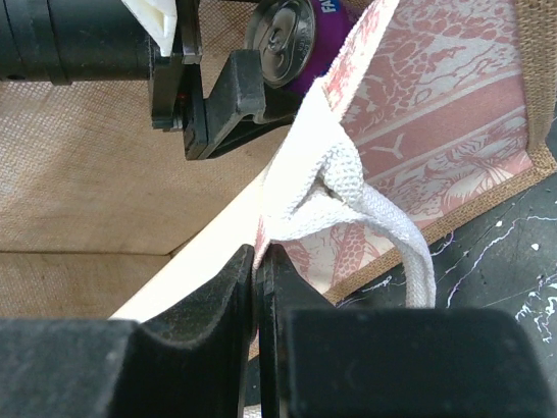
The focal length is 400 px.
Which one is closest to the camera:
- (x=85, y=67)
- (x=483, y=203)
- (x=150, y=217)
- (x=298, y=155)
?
(x=298, y=155)

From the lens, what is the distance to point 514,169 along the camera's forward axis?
240 mm

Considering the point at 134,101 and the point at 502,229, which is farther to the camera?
the point at 502,229

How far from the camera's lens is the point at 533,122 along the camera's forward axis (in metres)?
0.184

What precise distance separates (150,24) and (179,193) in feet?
0.667

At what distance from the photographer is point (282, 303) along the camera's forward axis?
0.289 feet

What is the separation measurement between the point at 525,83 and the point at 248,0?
5.87 inches

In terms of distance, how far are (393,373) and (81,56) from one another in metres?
0.164

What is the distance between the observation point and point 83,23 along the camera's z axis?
145 millimetres

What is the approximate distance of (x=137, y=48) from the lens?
0.511 ft

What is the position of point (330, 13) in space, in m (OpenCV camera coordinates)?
(0.026, -0.098, 0.200)

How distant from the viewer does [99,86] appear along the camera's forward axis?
0.216 metres

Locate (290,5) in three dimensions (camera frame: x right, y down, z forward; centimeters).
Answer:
(0.6, -10.6, 20.7)

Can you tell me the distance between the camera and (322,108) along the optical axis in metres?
0.106

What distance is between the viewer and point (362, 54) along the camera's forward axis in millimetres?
99

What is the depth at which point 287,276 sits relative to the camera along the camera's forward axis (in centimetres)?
10.5

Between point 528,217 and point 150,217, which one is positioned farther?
point 150,217

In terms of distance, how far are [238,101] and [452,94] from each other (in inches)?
3.03

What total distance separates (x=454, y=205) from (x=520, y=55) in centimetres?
13.4

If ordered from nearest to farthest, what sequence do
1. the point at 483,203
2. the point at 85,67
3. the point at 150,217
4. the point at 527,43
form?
the point at 527,43 → the point at 85,67 → the point at 483,203 → the point at 150,217

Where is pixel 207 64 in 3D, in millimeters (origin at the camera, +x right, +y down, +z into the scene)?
(-44, -90, 250)

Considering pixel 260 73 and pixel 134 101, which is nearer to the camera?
pixel 260 73

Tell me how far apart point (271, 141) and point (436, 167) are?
0.155 metres
